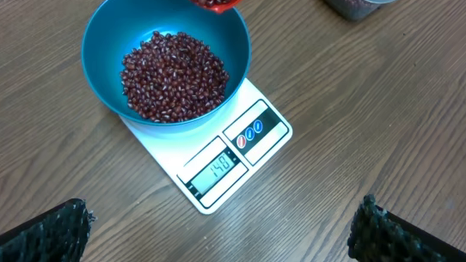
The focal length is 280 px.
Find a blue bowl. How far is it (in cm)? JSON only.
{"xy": [149, 8], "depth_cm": 32.4}
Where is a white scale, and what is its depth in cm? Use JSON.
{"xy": [210, 151], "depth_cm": 32.9}
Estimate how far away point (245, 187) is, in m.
0.340
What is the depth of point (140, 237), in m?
0.313
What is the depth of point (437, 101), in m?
0.400
